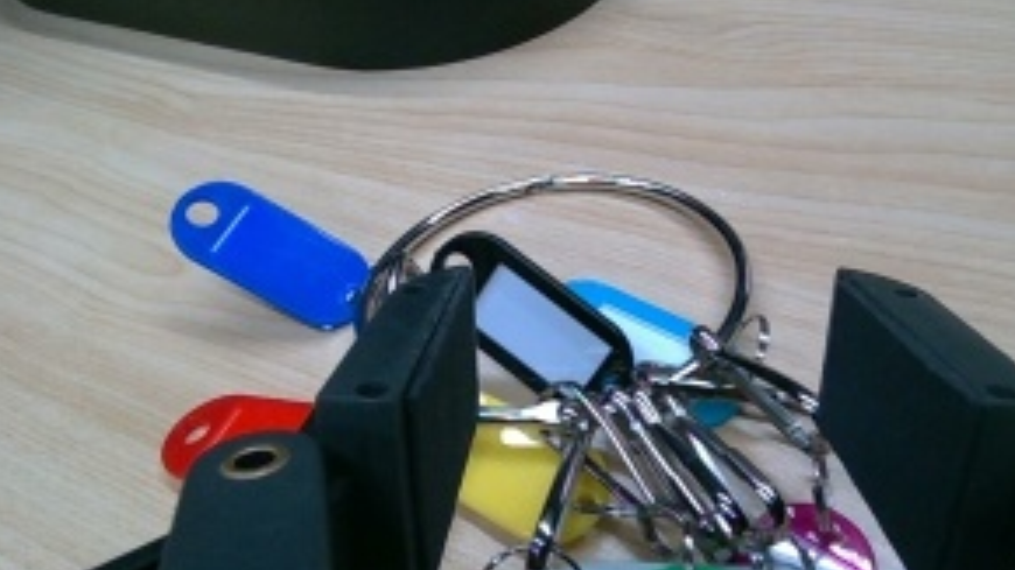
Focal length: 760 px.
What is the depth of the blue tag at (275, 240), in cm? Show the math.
True size ≈ 2.1 cm
Edges: (247, 289), (293, 211)
Size in the image = √((293 − 247)² + (289 − 211)²) = 91 px
Depth = focal length × true size ÷ size in the image = 760 × 2.1 ÷ 91 = 17.5 cm
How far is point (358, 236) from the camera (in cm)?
19.7
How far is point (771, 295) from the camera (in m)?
0.172
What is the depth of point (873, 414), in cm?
9.1
